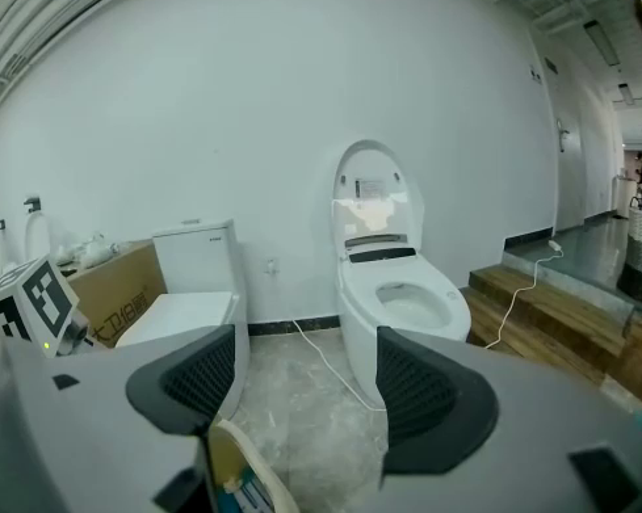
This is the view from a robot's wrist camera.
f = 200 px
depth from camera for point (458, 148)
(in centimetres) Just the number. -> 93.5
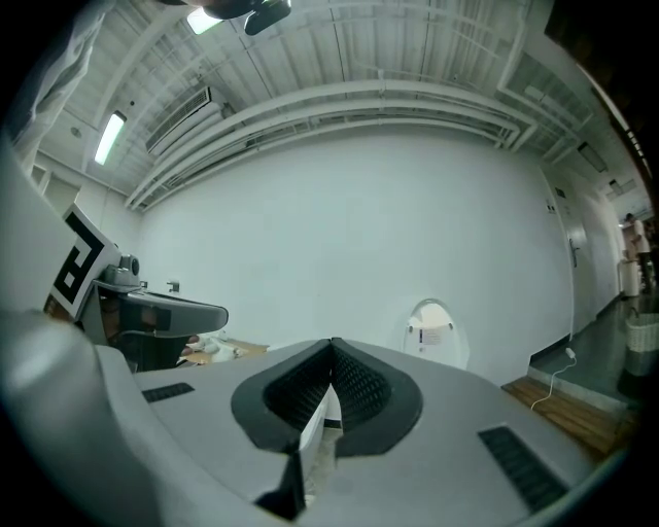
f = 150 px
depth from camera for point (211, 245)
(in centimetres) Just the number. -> 129.3
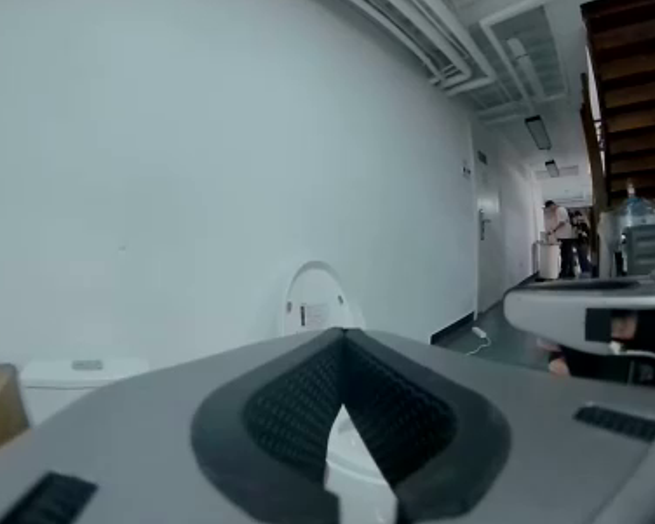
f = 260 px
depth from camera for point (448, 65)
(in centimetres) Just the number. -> 165.2
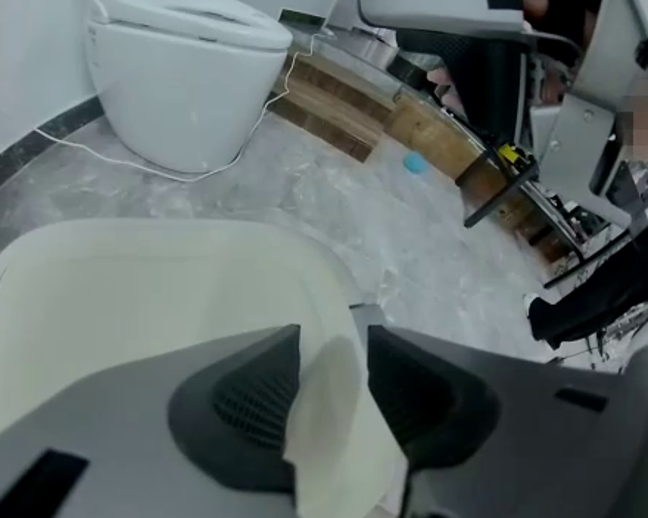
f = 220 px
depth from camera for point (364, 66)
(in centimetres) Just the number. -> 109.1
